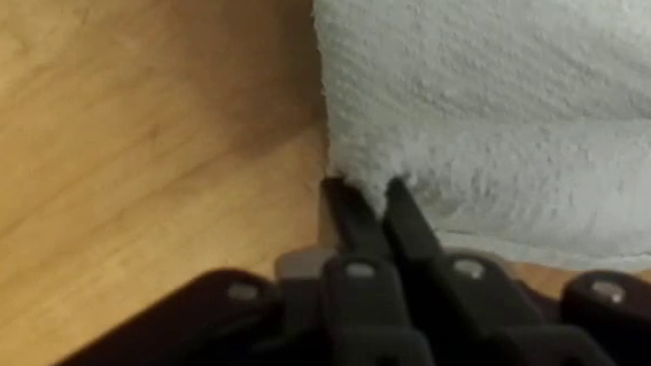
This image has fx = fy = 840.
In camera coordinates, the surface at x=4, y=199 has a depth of 31.5 cm.
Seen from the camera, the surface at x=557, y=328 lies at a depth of 11.2 cm.
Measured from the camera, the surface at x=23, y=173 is 31.3 cm away.
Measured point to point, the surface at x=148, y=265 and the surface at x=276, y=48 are 9.7 cm apart.
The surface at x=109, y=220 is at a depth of 31.8 cm.
